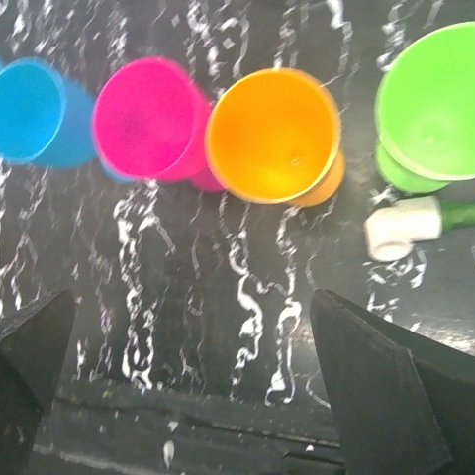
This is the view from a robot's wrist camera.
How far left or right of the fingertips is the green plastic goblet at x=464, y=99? Approximately 15.6 centimetres right.
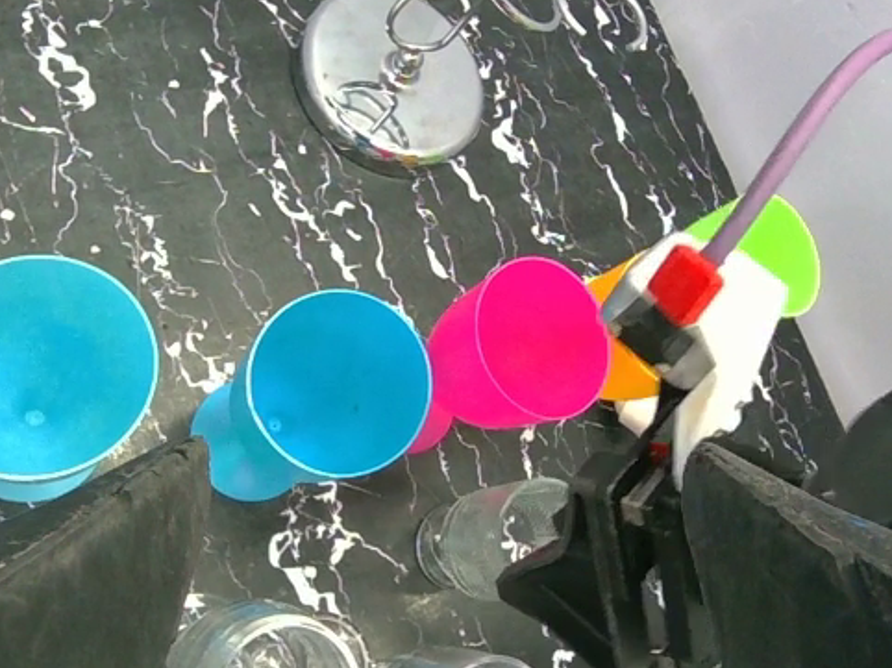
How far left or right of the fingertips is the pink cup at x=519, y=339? Approximately 3.9 centimetres right.
